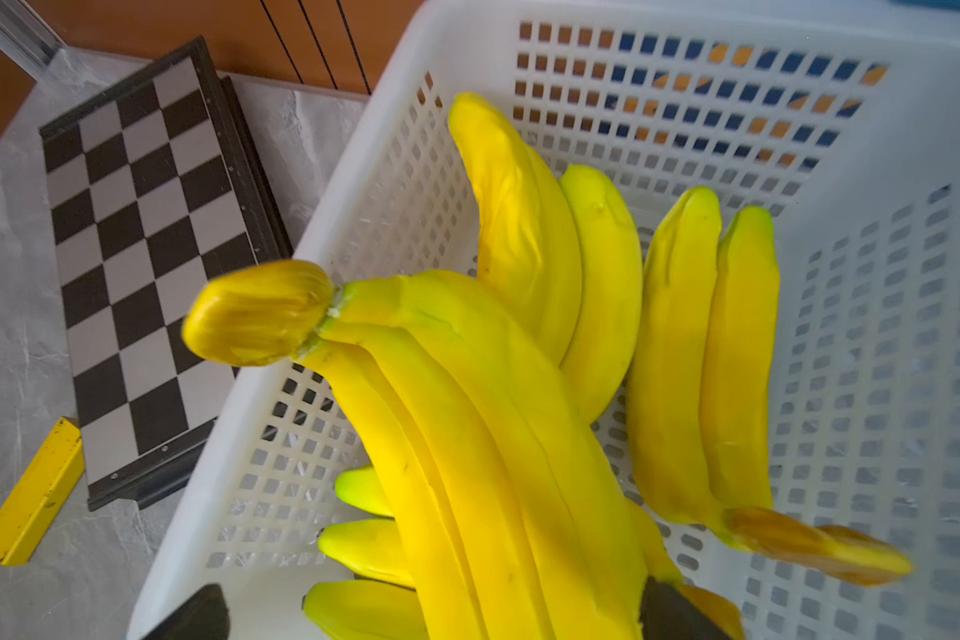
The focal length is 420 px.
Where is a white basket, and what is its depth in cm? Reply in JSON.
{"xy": [893, 165], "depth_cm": 19.4}
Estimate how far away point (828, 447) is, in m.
0.186
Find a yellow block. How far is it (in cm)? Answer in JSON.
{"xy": [29, 510], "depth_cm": 28.8}
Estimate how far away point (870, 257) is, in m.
0.196
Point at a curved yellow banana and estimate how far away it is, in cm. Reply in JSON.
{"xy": [450, 424], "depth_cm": 13.9}
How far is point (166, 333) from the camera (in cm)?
27.9
